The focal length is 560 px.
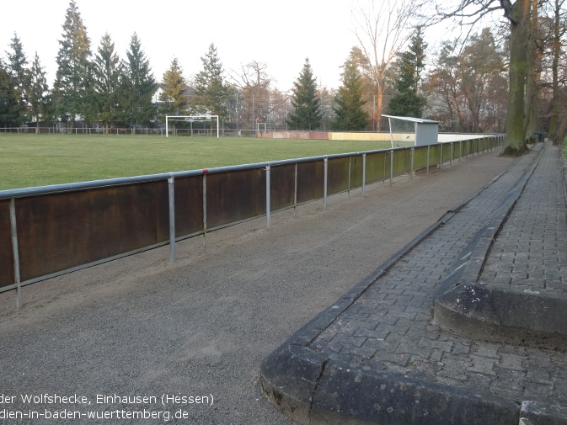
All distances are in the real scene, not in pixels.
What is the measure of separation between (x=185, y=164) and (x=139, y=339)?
59.0ft

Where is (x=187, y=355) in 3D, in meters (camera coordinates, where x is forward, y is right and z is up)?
(4.51, -0.77, -1.15)

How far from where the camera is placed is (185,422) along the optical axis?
11.5ft

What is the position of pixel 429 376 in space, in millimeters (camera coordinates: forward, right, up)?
(3777, 985, -1111)

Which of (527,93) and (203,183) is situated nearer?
(203,183)

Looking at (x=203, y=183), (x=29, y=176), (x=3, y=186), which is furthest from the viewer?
(x=29, y=176)

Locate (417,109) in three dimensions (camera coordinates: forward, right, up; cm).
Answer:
(7565, 1814, 1391)

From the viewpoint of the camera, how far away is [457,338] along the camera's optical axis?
177 inches

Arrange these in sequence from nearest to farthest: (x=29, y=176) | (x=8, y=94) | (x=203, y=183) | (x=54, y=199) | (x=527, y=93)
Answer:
(x=54, y=199), (x=203, y=183), (x=29, y=176), (x=527, y=93), (x=8, y=94)

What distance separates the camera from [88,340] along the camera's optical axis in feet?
15.7

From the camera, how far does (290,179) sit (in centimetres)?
1106

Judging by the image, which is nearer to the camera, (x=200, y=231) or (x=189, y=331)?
(x=189, y=331)

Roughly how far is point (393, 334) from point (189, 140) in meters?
56.4

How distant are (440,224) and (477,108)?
72136mm

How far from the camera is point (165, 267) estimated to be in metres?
7.44

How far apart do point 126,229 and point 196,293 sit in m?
1.31

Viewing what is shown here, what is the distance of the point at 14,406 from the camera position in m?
3.68

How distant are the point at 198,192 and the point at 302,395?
496 centimetres

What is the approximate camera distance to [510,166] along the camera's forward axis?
84.6ft

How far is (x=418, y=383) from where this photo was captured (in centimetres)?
348

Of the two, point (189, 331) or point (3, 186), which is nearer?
point (189, 331)

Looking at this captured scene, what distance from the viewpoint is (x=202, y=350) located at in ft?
15.1

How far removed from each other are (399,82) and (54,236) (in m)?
74.0
